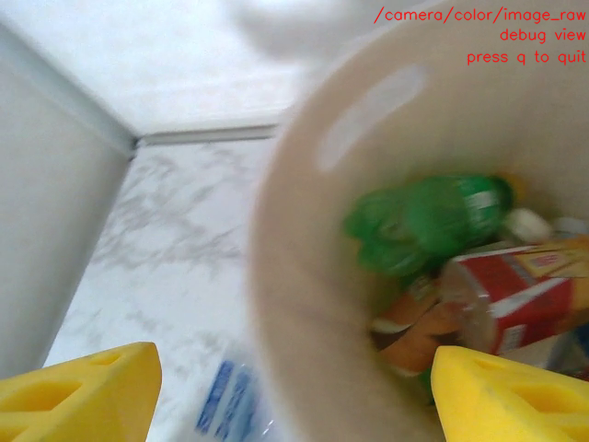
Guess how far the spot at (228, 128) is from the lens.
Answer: 26.3 inches.
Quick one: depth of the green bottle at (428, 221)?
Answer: 9.3 inches.
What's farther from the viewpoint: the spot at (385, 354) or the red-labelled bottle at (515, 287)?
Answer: The spot at (385, 354).
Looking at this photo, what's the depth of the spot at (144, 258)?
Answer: 24.0 inches.
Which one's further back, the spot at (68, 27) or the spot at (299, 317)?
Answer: The spot at (68, 27).
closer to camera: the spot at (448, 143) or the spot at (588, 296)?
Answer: The spot at (588, 296).
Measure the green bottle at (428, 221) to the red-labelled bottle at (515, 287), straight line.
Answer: 2.5 inches.
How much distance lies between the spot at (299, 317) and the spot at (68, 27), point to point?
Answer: 23.2 inches.
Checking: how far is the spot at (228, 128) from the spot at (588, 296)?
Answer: 23.1 inches.
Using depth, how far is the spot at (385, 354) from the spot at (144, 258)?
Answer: 18.1 inches.
